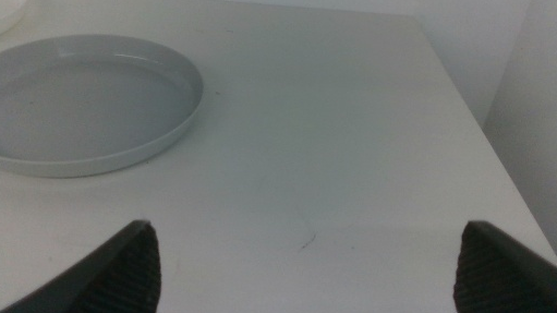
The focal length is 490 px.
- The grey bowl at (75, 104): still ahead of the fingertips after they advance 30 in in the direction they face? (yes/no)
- no
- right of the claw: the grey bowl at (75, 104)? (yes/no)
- no
